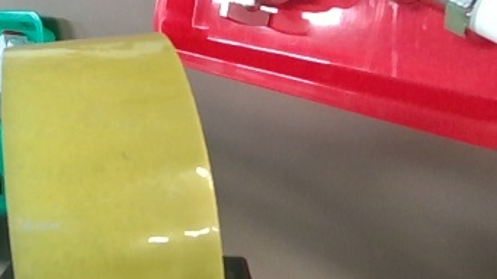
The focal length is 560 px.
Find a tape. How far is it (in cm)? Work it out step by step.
Location: (114, 218)
Opposite edges: (11, 229), (216, 206)
Size in pixels = √((216 - 11)² + (229 - 206)²) = 206 px
Real size ≈ 5.9 cm
Depth = focal length · real size / size in pixels = 560 · 5.9 / 206 = 16.0 cm
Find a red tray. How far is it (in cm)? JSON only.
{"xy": [359, 51], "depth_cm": 38.1}
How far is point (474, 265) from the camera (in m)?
0.322
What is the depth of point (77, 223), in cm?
16.0
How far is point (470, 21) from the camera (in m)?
0.289
